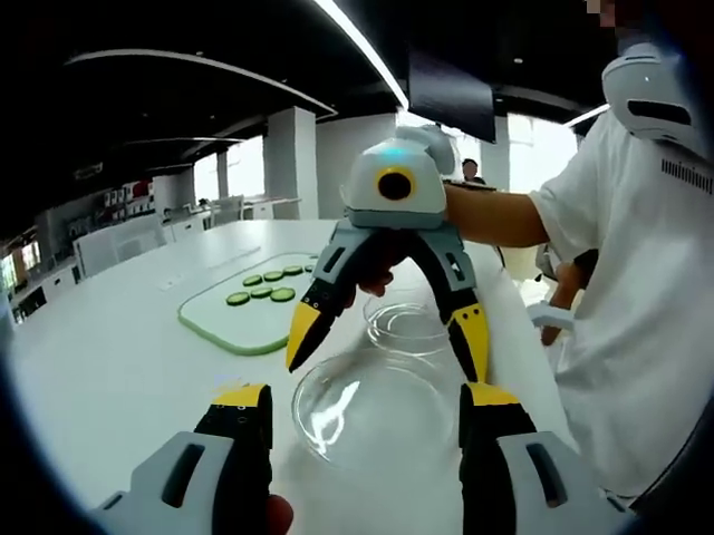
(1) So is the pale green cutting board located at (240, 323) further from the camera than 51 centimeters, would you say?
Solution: No.
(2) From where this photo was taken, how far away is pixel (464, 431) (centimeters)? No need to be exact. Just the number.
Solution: 8
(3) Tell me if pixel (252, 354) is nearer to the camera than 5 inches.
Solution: No.
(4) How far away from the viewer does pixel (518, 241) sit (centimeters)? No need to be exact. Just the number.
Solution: 28
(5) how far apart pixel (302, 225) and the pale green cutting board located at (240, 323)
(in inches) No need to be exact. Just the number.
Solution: 26
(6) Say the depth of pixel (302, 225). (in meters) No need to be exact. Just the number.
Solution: 0.85
